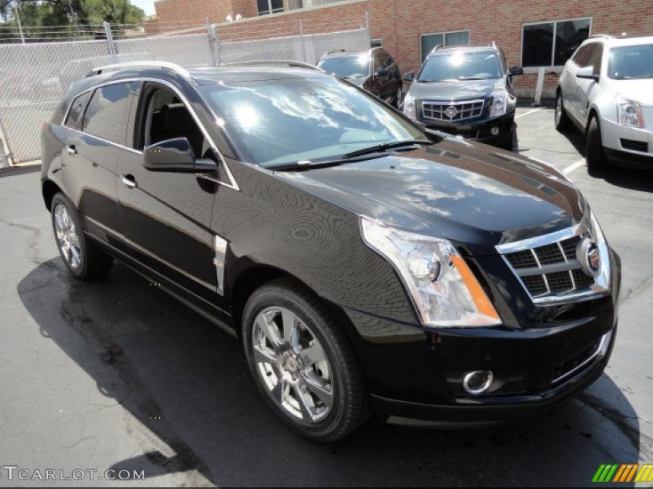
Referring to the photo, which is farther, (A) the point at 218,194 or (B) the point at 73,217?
(B) the point at 73,217

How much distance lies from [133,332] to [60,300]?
3.39 feet

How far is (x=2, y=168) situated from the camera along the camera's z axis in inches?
411

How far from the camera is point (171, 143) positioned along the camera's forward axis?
2790mm

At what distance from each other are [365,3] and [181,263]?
65.1ft

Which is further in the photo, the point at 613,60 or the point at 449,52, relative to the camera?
the point at 449,52

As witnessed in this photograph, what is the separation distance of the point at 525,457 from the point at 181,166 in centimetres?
223

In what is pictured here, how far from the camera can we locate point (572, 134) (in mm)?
9907

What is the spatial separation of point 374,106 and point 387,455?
2417mm

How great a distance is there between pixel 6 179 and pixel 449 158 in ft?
30.6

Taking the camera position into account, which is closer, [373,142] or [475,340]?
[475,340]

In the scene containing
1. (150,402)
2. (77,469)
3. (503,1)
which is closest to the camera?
(77,469)

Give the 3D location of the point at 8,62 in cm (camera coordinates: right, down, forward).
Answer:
(-621, -355, 1003)

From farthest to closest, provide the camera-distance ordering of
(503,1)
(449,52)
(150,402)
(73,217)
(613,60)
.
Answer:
(503,1) > (449,52) > (613,60) > (73,217) > (150,402)

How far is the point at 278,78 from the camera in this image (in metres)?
3.53

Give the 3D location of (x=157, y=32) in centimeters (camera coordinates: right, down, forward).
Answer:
(-1319, -1660, 4016)

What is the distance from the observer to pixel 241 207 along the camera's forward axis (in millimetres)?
2607

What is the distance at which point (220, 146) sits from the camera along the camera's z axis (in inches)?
111

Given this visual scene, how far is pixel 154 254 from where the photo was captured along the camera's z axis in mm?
3349

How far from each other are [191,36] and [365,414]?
1353cm

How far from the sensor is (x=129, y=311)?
13.2ft

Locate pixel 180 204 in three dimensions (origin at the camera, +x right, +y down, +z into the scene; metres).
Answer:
(-0.86, -0.23, 3.01)

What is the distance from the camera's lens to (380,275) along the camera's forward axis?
2.08m
